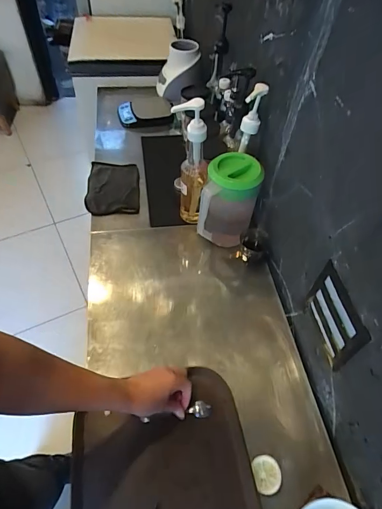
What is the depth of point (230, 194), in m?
0.81
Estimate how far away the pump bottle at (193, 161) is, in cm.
87.3
